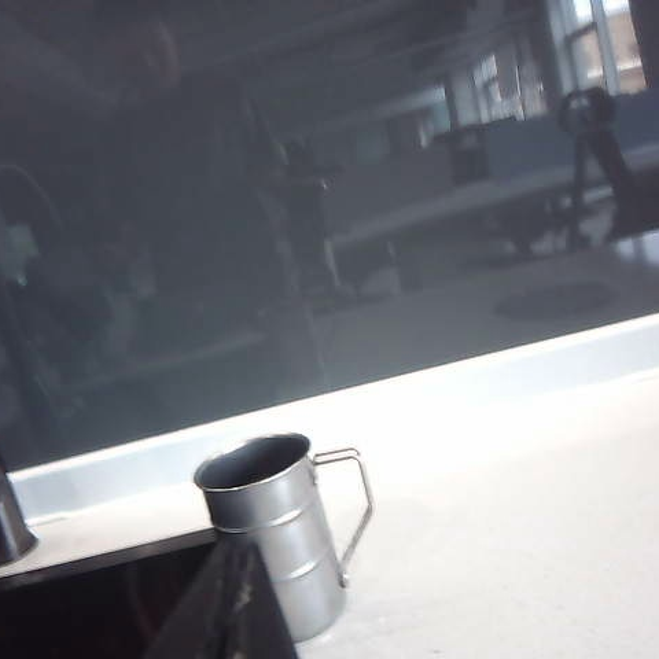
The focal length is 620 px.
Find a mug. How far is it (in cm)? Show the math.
Location: (258, 486)
Edges: (260, 438), (343, 604)
Span in pixels = √((343 - 260)² + (604 - 438)²) = 186 px
Real span ≈ 11.5 cm
Distance = focal length × real span / span in pixels = 620 × 11.5 / 186 = 38.3 cm
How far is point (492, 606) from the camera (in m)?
0.362
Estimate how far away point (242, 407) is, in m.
0.652
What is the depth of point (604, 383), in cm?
61.6
